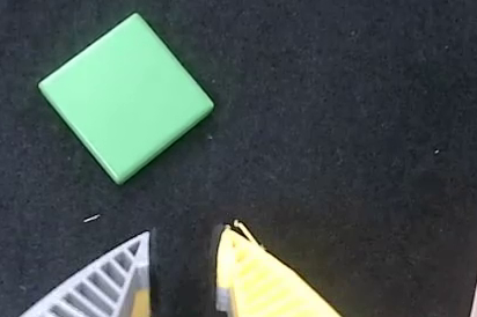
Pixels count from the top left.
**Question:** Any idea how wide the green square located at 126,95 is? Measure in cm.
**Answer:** I'd estimate 3.4 centimeters.

